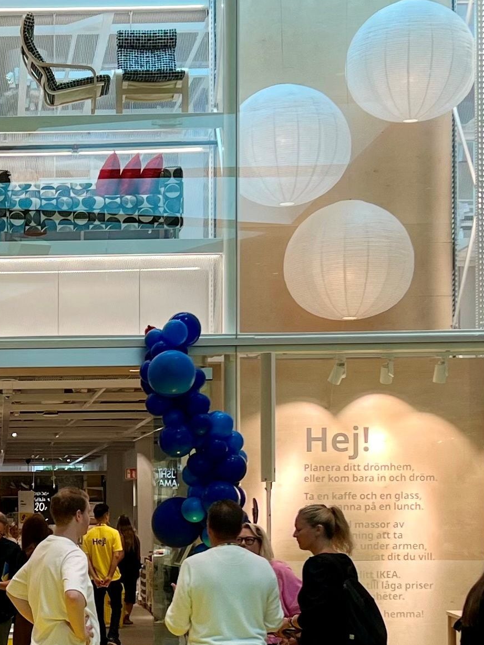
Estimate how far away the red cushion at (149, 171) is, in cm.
957.0
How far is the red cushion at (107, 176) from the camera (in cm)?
960.9
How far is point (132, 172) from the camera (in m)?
9.59
